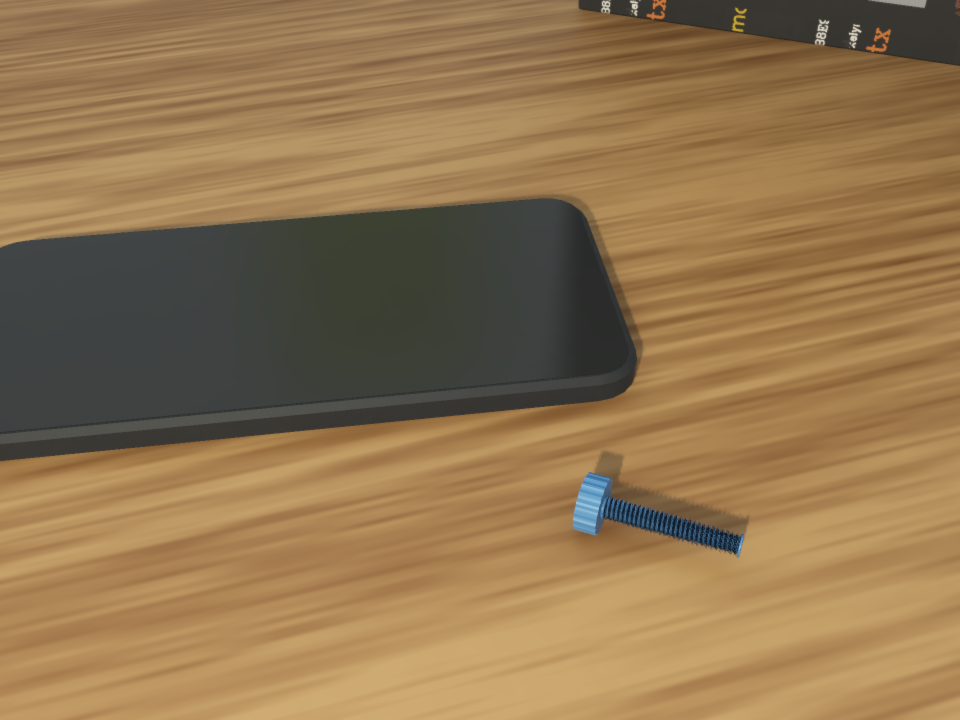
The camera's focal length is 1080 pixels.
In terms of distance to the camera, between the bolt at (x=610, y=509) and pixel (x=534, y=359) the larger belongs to pixel (x=534, y=359).
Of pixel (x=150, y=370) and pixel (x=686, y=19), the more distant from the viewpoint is pixel (x=686, y=19).
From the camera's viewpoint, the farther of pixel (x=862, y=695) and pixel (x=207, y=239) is pixel (x=207, y=239).
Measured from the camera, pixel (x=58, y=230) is 0.307 metres away.
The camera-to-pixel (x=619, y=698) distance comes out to 0.193 metres.
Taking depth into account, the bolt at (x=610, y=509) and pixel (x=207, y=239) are 0.136 metres apart.
